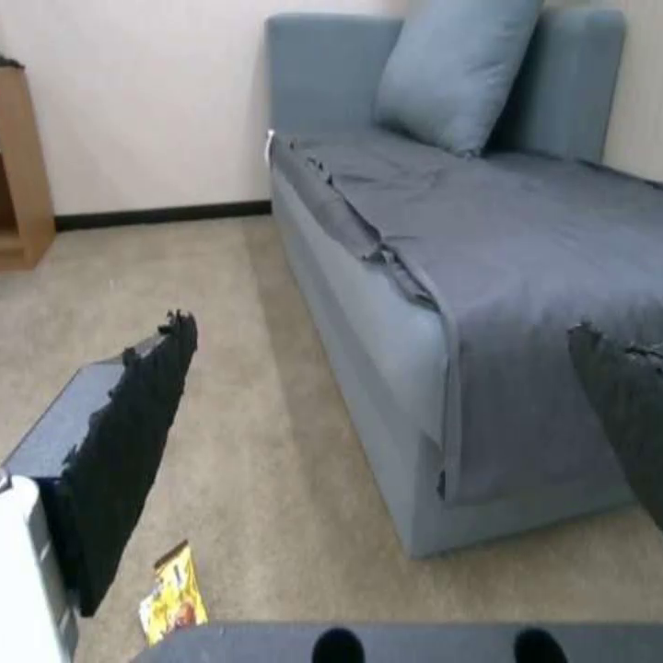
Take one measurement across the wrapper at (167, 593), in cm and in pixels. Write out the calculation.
Physical size ~ 7.6 cm
Opposite edges: (142, 600), (198, 585)
Size in the image = sqrt((198 - 142)**2 + (600 - 585)**2) = 58 px
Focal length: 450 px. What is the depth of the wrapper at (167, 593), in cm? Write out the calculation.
Depth = focal length * physical size / size in the image = 450 * 7.6 / 58 = 59.0 cm
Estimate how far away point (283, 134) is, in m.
1.449
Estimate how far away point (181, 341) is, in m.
0.114
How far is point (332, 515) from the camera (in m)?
0.715
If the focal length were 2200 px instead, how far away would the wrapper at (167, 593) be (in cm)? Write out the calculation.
Depth = focal length * physical size / size in the image = 2200 * 7.6 / 58 = 288.3 cm
